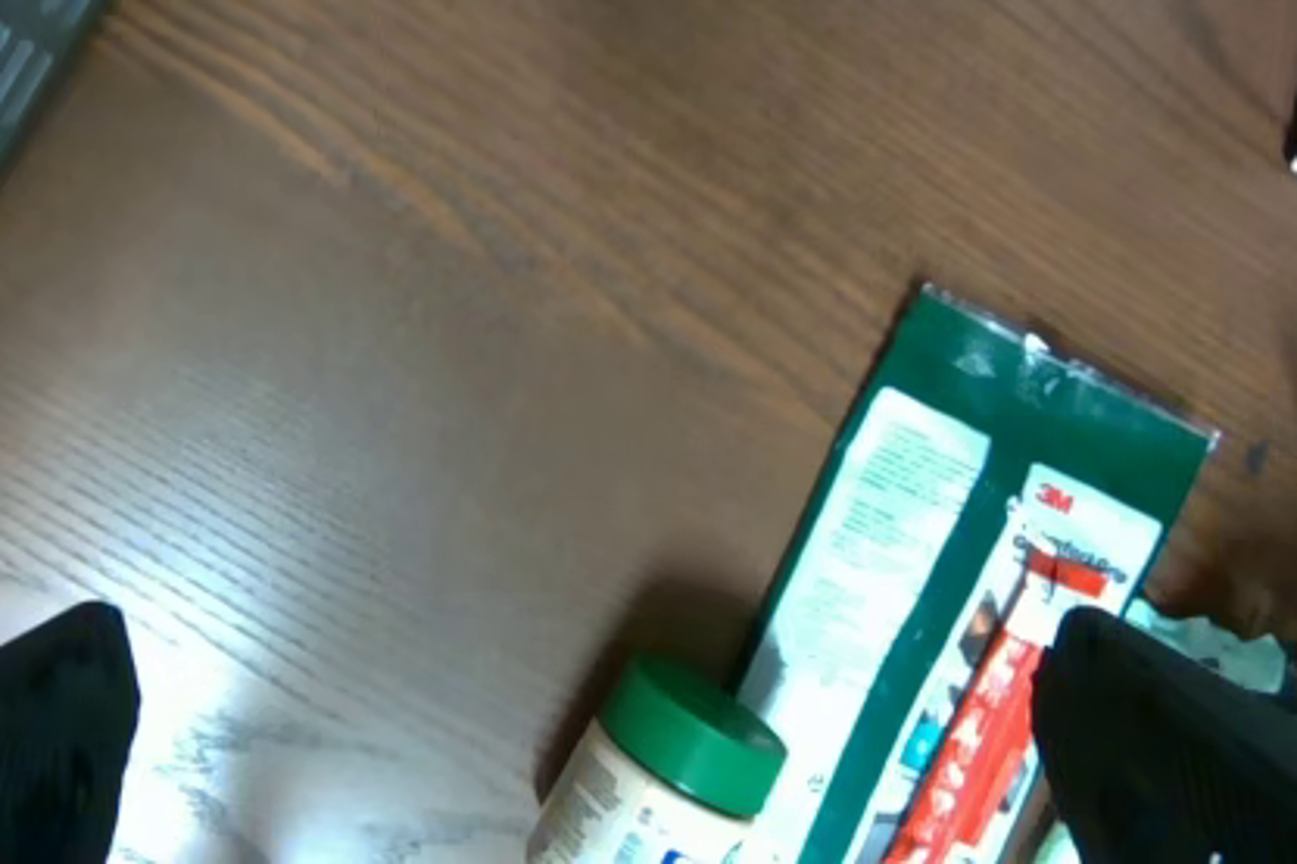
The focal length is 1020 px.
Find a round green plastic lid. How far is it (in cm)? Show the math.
Position in the image: (678, 725)
Edge pixels: (617, 690), (772, 783)
Span in the image = sqrt((772 - 617)^2 + (783 - 690)^2) = 181 px
Physical span ≈ 6.1 cm
Distance = focal length * physical span / span in the image = 1020 * 6.1 / 181 = 34.4 cm
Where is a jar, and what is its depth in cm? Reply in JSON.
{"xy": [665, 787], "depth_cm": 33.8}
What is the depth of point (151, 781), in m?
0.37
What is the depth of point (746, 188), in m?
0.41
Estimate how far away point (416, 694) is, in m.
0.39
